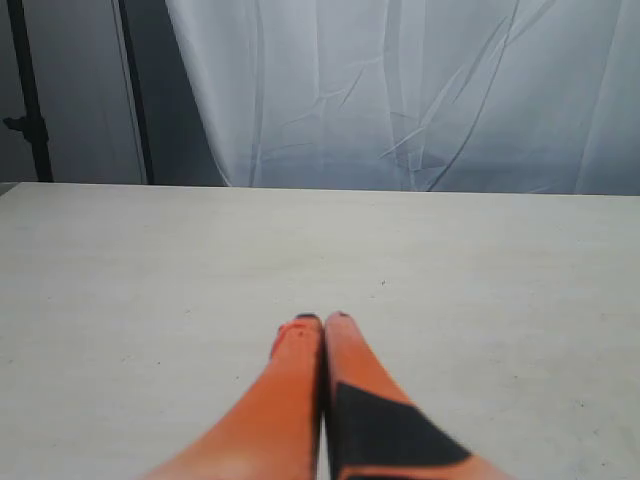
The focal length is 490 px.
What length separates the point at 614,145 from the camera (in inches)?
28.51

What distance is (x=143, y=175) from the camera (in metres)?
1.077

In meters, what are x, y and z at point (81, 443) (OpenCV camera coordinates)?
(-0.154, 0.147, 0.324)

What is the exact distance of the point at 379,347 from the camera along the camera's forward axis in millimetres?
409

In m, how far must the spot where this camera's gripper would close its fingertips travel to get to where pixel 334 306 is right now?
0.340

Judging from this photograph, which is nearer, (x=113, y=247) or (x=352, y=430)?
(x=352, y=430)

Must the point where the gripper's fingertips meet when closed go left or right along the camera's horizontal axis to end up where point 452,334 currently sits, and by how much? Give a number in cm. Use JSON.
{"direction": "right", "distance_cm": 11.4}

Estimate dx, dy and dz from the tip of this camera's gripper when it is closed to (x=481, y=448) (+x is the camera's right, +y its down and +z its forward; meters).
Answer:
(0.105, 0.119, 0.206)

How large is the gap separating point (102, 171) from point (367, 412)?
1102 mm

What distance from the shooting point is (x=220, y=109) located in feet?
2.363

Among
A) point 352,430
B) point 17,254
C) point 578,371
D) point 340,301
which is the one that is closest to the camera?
point 352,430

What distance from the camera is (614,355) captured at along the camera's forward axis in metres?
0.407

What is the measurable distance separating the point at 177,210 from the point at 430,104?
0.383m

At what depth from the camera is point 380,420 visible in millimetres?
73

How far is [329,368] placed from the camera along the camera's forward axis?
3.76 inches

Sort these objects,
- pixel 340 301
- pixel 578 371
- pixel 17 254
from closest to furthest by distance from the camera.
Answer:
1. pixel 578 371
2. pixel 340 301
3. pixel 17 254

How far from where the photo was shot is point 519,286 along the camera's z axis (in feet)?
1.614

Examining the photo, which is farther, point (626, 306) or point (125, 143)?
point (125, 143)

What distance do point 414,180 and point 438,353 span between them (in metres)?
0.399

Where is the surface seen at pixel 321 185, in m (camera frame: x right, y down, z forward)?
(0.005, -0.051, 0.773)

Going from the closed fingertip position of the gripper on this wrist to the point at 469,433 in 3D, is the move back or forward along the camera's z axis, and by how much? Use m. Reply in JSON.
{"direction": "forward", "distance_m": 0.216}

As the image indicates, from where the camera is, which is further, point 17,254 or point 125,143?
point 125,143

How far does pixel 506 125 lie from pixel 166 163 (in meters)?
0.704

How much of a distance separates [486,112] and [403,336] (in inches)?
16.50

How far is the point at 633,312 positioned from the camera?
45.7 centimetres

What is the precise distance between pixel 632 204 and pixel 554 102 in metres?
0.173

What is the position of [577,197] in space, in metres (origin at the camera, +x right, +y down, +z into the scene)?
(0.356, -0.028, 0.683)
